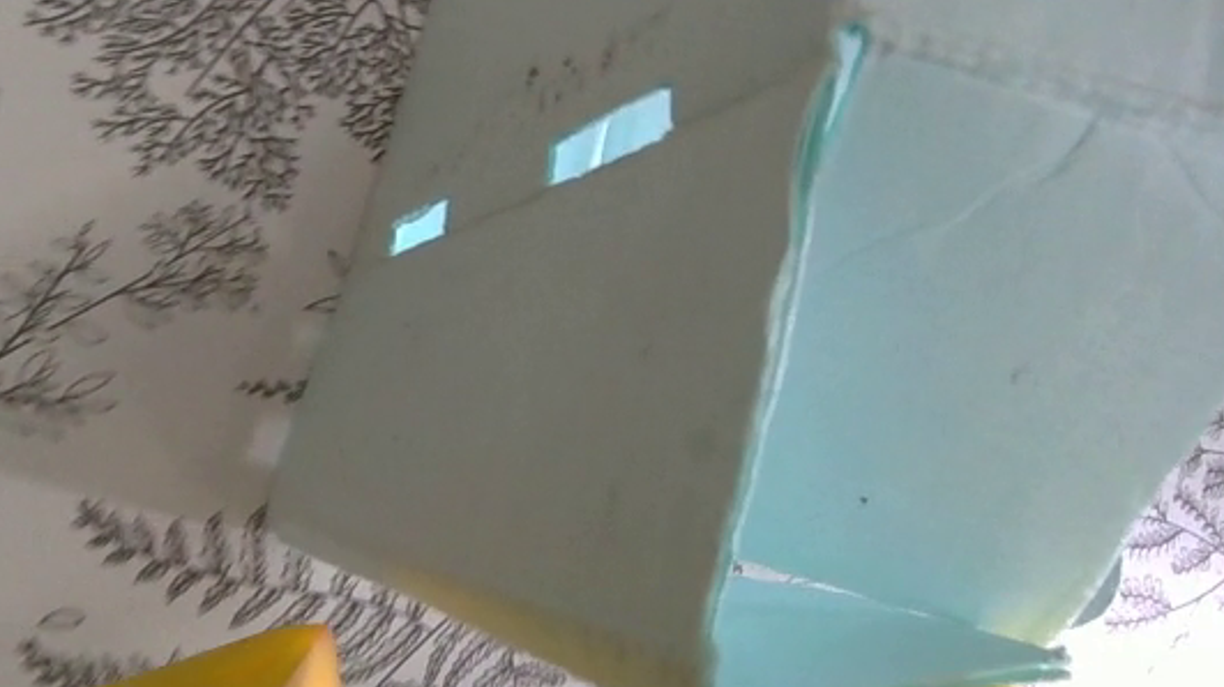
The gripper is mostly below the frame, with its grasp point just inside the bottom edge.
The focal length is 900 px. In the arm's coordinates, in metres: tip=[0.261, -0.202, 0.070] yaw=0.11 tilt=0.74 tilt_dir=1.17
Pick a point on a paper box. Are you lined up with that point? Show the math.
Paper box: pixel (805, 236)
Where the gripper would land, going straight down: (393, 605)
Offset right in the image ≈ 0.001 m
Offset up in the image ≈ 0.035 m
Image right, in the arm's axes = (cos(yaw), sin(yaw)) = (cos(0.11), sin(0.11)) = (0.994, 0.110)
Image up, in the arm's axes = (-sin(yaw), cos(yaw)) = (-0.110, 0.994)
Move = offset right × image right + offset up × image up = 0.001 × (0.994, 0.110) + 0.035 × (-0.110, 0.994) = (-0.003, 0.035) m
Goal = tip + move = (0.261, -0.202) + (-0.003, 0.035) = (0.258, -0.167) m
Distance to move = √((-0.003)² + 0.035²) = 0.035 m
Lined up (within 0.02 m)? 0.035 ≥ 0.02, so no
